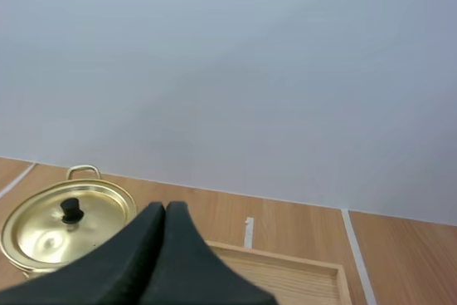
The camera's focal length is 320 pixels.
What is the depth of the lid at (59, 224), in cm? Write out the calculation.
Actual size ≈ 16.6 cm
Edge pixels: (10, 260), (115, 185)
Size in pixels = √((115 − 10)² + (260 − 185)²) = 129 px
Distance from the camera = focal length × actual size / size in pixels = 320 × 16.6 / 129 = 41.2 cm
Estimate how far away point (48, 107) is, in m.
0.601
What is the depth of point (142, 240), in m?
0.084
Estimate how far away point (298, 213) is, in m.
0.559
